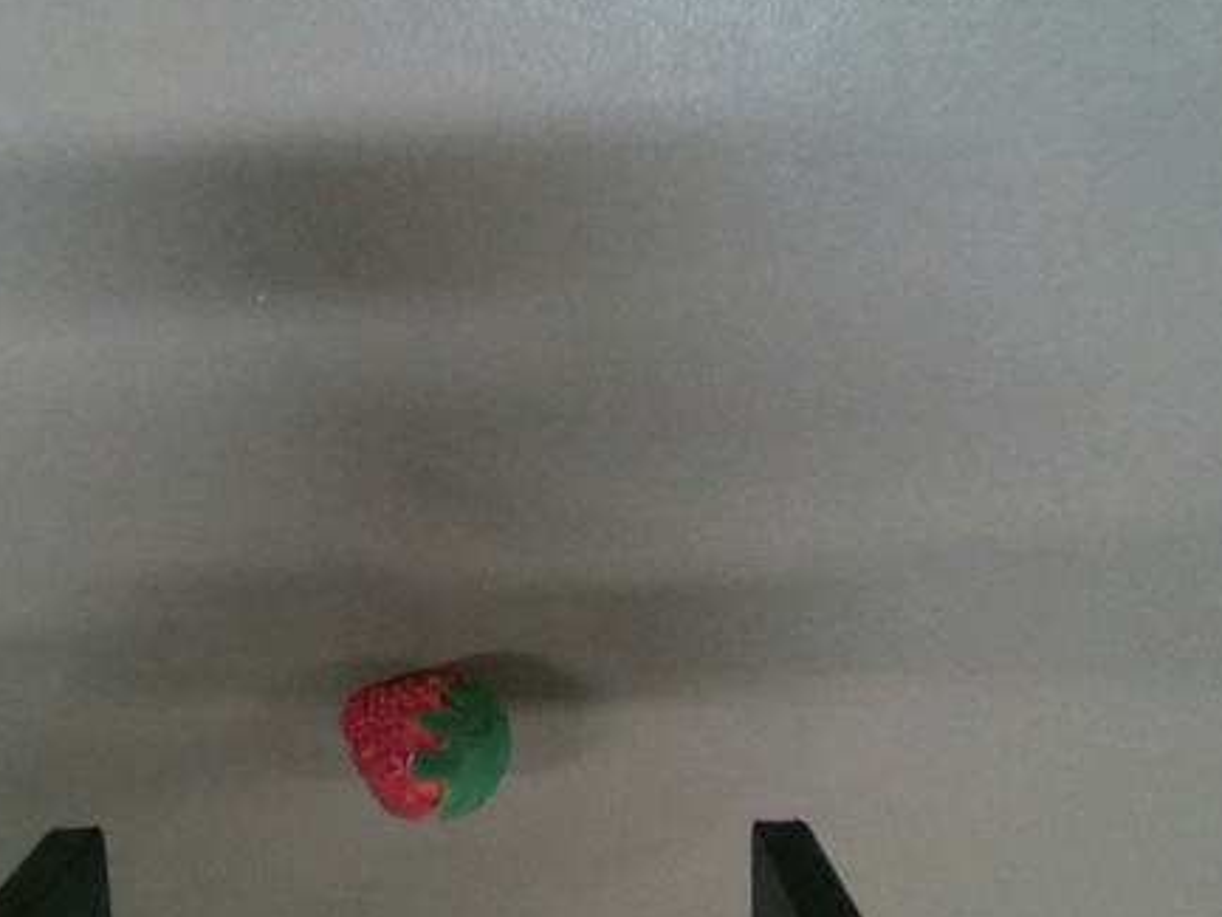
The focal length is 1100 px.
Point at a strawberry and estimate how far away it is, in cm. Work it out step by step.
Position in the image: (424, 729)
Endpoints: (407, 673), (455, 817)
Apparent span = √((455 - 407)² + (817 - 673)²) = 152 px
Actual span ≈ 3.2 cm
Distance from the camera = focal length × actual span / apparent span = 1100 × 3.2 / 152 = 23.2 cm
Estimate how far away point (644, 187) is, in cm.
20.6
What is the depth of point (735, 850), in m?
0.254
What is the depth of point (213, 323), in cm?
22.0
